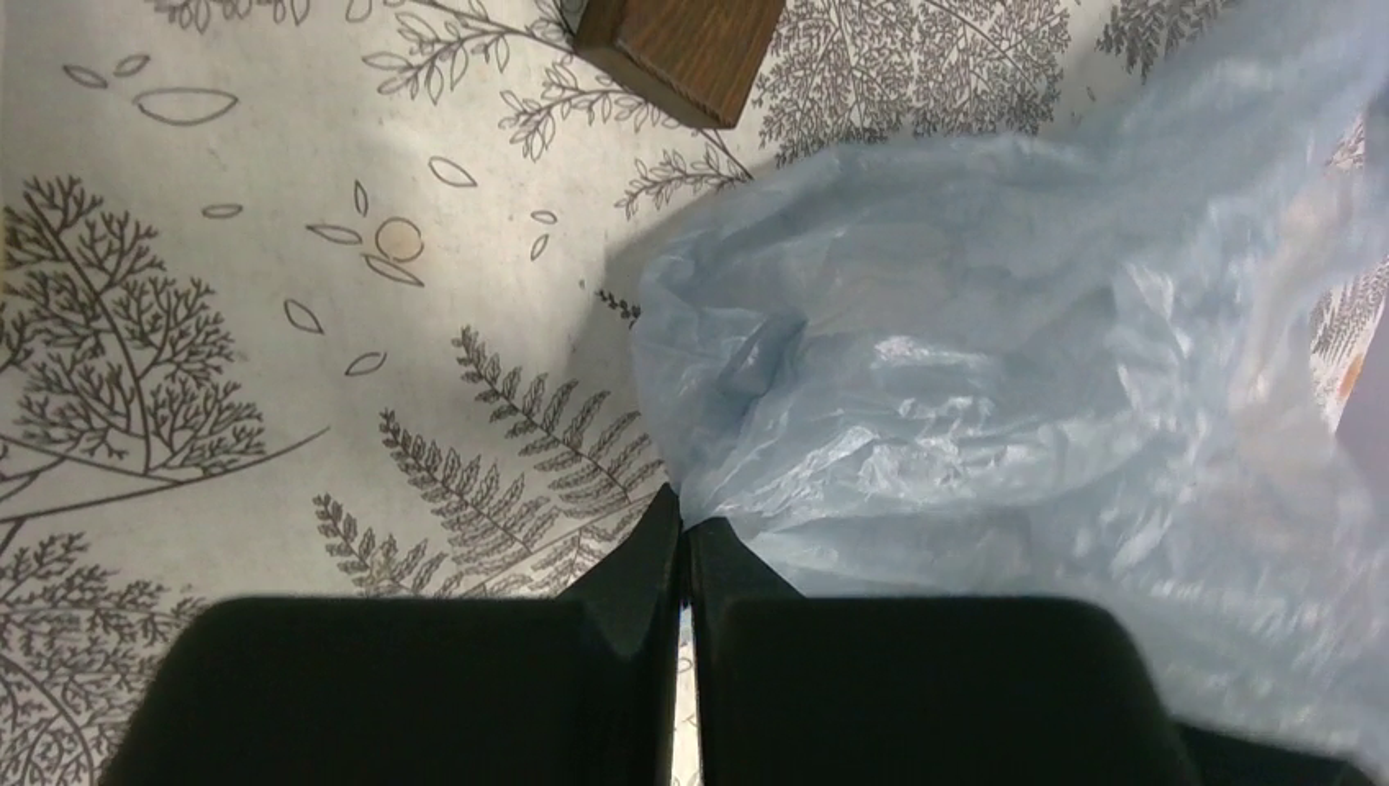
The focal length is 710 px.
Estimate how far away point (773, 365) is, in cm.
15.9
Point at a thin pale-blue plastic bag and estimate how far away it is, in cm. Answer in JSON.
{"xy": [972, 328], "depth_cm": 19.0}
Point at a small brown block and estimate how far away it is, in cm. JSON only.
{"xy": [677, 48], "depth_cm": 11.9}
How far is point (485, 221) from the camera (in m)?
0.12
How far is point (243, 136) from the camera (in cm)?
9.9
